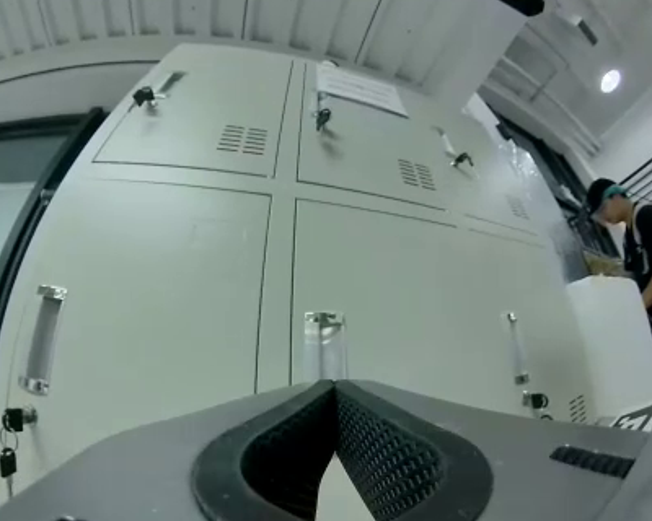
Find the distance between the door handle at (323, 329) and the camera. approximately 0.243 m
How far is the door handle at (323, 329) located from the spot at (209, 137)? approximately 0.310 m
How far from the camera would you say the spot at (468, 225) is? approximately 0.386 m
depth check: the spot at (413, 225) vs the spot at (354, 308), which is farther the spot at (413, 225)
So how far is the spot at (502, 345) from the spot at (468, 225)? approximately 0.203 m
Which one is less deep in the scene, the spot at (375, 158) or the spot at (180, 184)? the spot at (180, 184)
